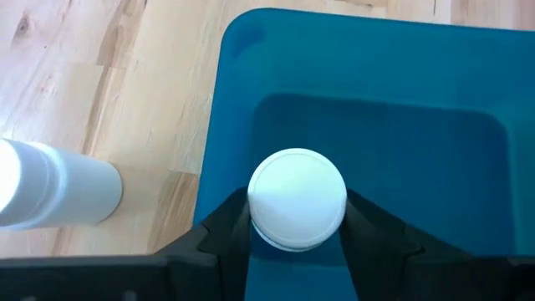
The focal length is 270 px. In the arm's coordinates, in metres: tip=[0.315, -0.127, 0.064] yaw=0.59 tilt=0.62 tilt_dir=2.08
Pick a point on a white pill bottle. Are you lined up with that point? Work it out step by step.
White pill bottle: pixel (298, 199)
Where the gripper would land if lowered straight down: (294, 200)
Offset right in the image ≈ 0.000 m
Offset up in the image ≈ 0.000 m
Image right, in the arm's axes = (cos(yaw), sin(yaw)) = (cos(0.59), sin(0.59)) = (0.831, 0.556)
Image up, in the arm's axes = (-sin(yaw), cos(yaw)) = (-0.556, 0.831)
Move = offset right × image right + offset up × image up = 0.000 × (0.831, 0.556) + 0.000 × (-0.556, 0.831) = (0.000, 0.000) m
Goal = tip + move = (0.315, -0.127) + (0.000, 0.000) = (0.315, -0.127) m
Length of the move = √(0.000² + 0.000²) = 0.000 m
Lined up (within 0.02 m)? 0.000 < 0.02, so yes
